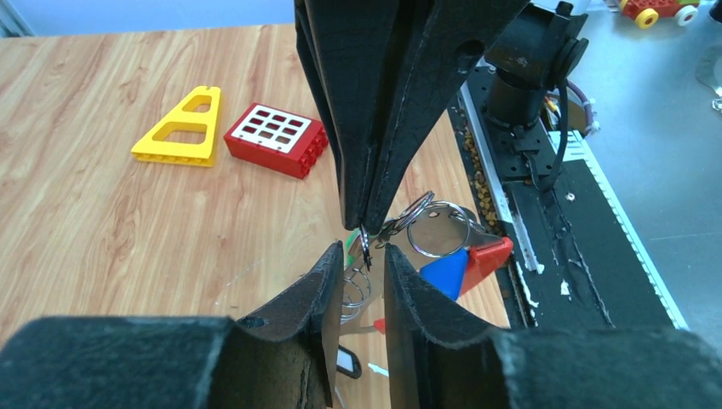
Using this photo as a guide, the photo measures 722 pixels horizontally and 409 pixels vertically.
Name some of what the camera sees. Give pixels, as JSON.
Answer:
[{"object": "keyring", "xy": [407, 215]}]

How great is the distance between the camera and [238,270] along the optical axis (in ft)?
1.147

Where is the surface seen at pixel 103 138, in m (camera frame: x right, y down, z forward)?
(-0.329, -0.087, 0.454)

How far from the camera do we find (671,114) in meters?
0.464

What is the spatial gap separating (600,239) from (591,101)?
20.3 cm

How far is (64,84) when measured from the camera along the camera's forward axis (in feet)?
1.696

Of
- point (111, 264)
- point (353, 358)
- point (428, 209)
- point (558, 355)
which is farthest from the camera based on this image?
point (111, 264)

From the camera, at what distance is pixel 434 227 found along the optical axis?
151 mm

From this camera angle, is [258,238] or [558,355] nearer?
[558,355]

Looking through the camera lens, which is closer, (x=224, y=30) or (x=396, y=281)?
(x=396, y=281)

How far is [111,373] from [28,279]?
440mm

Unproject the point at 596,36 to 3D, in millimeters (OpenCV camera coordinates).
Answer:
(355, -266, 565)

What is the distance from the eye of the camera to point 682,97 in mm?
482

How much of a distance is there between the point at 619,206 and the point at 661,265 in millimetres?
69

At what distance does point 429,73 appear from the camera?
9.2 cm

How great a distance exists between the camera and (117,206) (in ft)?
1.296

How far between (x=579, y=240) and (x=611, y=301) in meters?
0.062

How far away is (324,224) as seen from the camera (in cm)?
37.8
